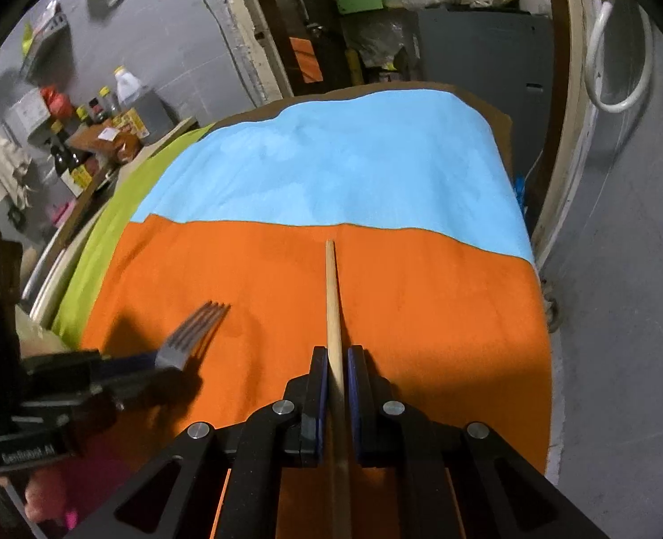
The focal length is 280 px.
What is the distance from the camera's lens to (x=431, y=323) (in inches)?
4.34

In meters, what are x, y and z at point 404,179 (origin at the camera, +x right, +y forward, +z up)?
(0.044, 0.158, 0.055)

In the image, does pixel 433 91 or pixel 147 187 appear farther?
pixel 147 187

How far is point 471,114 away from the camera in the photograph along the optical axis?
0.200 meters

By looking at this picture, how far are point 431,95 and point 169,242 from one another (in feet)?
0.900

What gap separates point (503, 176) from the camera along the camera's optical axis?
0.153m

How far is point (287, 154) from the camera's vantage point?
21.6cm

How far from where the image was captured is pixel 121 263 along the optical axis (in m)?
0.202

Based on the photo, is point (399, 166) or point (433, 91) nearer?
point (399, 166)

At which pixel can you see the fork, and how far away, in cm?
(194, 334), 13.9 cm

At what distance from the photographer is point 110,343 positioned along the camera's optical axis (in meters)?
0.162

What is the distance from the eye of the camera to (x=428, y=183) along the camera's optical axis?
0.151 metres

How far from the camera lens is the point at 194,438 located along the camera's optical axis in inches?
2.31

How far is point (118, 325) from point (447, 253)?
9.47 inches

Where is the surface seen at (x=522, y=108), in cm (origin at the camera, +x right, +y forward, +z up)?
(66.3, 66.0, 57.8)

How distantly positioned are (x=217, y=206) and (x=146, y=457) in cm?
19.1

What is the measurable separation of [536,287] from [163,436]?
8.39 inches

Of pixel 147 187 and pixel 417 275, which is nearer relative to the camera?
pixel 417 275

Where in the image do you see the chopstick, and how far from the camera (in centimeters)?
[331, 288], 13.2 centimeters
